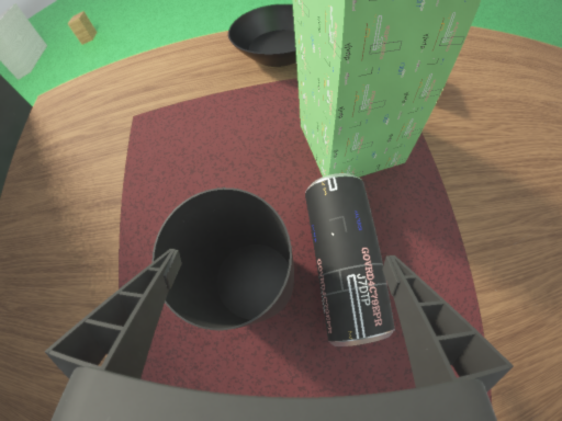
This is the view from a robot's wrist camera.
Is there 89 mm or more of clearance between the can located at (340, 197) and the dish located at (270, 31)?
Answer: yes
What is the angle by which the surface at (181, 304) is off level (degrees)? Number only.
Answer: 89
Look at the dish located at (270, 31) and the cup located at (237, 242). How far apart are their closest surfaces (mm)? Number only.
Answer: 212
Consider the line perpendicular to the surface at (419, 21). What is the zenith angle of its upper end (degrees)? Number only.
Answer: 90
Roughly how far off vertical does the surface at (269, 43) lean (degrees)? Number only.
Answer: 90
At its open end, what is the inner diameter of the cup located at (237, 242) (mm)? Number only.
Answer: 78
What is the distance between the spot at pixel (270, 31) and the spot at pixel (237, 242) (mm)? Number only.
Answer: 324
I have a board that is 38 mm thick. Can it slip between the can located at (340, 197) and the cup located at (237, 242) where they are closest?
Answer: no
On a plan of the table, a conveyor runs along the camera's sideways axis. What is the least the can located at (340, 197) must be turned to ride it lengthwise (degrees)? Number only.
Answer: 83
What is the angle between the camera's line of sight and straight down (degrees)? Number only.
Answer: 22
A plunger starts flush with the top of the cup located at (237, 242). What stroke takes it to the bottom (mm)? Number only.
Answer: 110
